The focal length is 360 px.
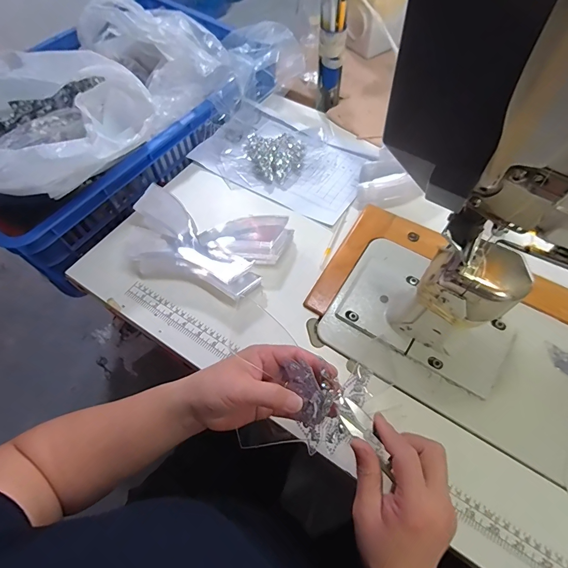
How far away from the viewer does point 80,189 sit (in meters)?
0.529

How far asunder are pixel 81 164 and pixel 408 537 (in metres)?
0.526

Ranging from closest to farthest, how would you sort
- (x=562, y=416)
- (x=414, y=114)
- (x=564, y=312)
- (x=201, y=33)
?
(x=414, y=114), (x=562, y=416), (x=564, y=312), (x=201, y=33)

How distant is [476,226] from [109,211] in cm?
55.5

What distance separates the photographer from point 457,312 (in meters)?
0.339

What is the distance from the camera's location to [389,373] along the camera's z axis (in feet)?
1.460

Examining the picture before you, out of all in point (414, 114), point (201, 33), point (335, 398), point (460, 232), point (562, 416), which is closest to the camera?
point (414, 114)

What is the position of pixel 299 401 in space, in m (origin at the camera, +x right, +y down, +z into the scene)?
(0.013, 0.102, 0.316)

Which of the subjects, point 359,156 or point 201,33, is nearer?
point 359,156

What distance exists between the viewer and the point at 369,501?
28.6 centimetres

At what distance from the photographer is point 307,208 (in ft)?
1.926

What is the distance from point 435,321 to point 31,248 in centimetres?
55.5

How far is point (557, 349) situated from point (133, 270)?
1.810ft

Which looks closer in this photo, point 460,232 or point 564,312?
point 460,232

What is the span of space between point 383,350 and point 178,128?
48.4 centimetres

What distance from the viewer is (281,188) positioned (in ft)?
1.976

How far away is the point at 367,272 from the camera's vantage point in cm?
49.5

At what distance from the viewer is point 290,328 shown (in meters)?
0.482

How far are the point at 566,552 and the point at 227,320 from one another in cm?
43.1

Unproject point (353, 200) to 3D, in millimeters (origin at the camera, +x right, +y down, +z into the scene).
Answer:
(113, -134, 589)

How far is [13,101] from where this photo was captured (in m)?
0.489

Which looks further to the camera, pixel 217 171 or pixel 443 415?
pixel 217 171

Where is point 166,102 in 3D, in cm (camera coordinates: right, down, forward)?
(-19.4, -30.0, 59.9)
